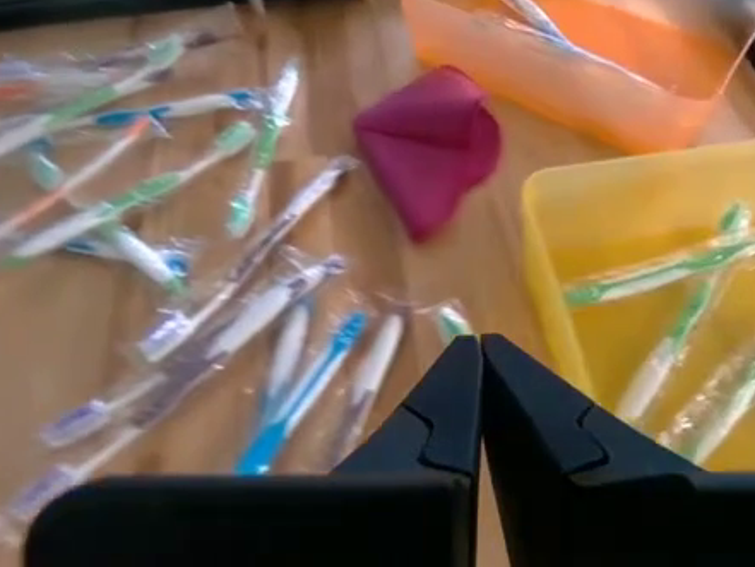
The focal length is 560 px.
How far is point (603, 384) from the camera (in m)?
0.311
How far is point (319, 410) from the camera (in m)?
0.304
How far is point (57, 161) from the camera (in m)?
0.409
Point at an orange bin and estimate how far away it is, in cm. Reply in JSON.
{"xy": [612, 72], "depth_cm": 37.2}
